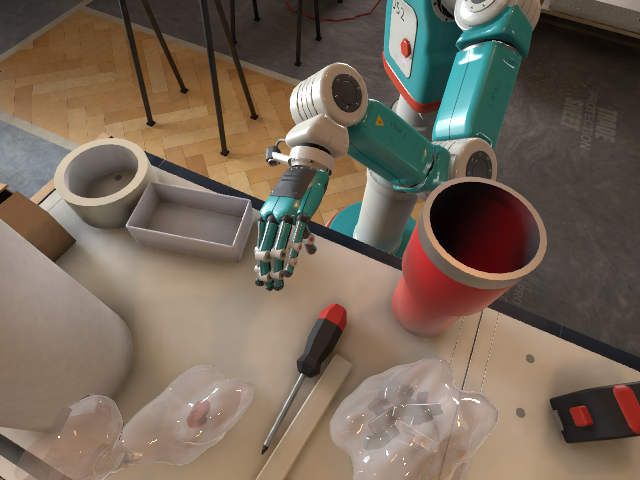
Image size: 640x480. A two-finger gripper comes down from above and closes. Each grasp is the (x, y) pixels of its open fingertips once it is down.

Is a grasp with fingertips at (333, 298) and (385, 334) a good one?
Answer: No

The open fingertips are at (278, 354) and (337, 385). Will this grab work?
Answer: Yes

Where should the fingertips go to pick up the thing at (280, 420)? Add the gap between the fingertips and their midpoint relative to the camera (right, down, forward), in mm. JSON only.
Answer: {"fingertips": [[284, 365], [325, 386]], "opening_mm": 46, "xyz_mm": [-16, 140, 393]}

